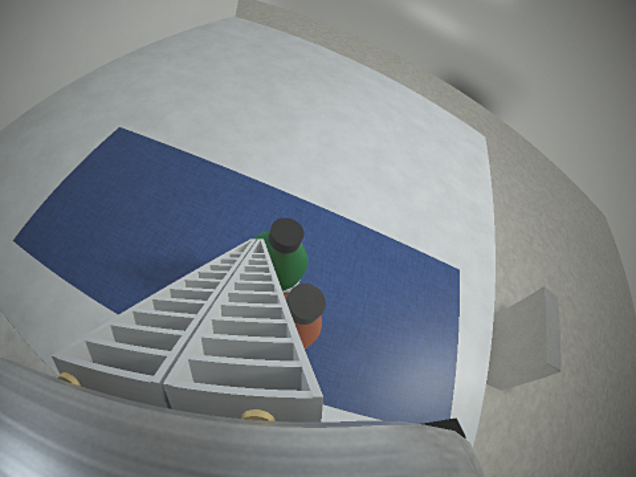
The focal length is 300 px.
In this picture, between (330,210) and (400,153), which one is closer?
(330,210)

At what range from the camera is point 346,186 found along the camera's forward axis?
0.54 metres

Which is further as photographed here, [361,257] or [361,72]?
[361,72]

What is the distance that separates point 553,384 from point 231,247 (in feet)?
7.27

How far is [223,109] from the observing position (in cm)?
56.6

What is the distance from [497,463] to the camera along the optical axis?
106.2cm

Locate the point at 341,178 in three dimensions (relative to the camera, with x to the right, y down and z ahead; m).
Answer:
(0.043, -0.111, 0.549)

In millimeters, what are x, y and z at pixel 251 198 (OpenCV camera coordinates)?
(-104, -63, 460)

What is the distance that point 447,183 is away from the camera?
2.165ft

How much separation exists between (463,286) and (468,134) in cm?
62.9

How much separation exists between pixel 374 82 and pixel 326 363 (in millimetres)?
844

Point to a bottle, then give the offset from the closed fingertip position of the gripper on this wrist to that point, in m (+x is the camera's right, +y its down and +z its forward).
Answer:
(285,252), offset (0.002, 0.004, 0.113)

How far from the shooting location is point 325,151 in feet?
1.90

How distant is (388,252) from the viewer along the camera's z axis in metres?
0.48

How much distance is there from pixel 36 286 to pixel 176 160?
0.986 ft

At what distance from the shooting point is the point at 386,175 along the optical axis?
597mm

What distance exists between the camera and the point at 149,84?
55.4cm
